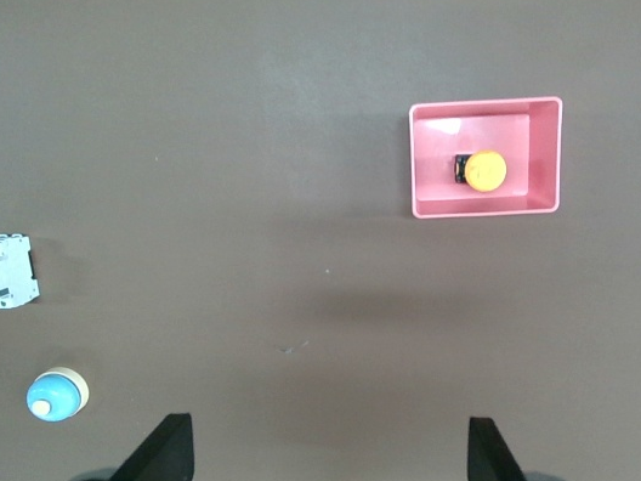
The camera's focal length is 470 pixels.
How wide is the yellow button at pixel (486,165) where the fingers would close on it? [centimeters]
3.8 centimeters

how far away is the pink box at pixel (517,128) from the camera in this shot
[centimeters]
51.2 centimeters

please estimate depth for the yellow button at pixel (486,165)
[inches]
17.5 inches

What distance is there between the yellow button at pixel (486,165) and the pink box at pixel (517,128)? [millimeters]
102 millimeters

